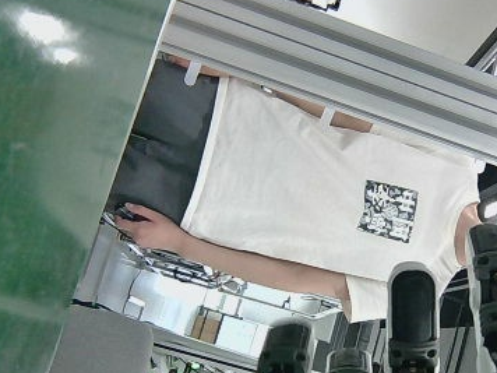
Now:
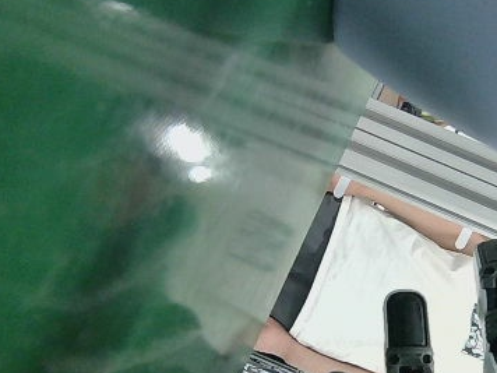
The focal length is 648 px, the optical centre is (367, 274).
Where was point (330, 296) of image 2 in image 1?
[218, 185]
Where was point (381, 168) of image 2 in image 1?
[225, 48]
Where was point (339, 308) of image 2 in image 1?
[230, 196]
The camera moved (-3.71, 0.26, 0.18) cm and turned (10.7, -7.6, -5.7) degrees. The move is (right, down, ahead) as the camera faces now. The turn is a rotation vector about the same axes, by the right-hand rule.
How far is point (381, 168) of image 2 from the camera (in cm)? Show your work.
In image 1: (225, 48)
Lens distortion: small
With the camera's turn undone = (225, 48) rotated by (-10.7, 7.6, 5.7) degrees = (333, 172)
Disparity in x = 333 - 381 = -48 px
Pixels from centre = 333 - 367 = -34 px
Depth = (focal length · move right - pixels from centre · move ahead) / disparity = (648 · (-3.71) - (-34) · 0.18) / (-48) = (-2404.08 - (-6.12)) / (-48) = -2397.96 / (-48) = 50.0 cm
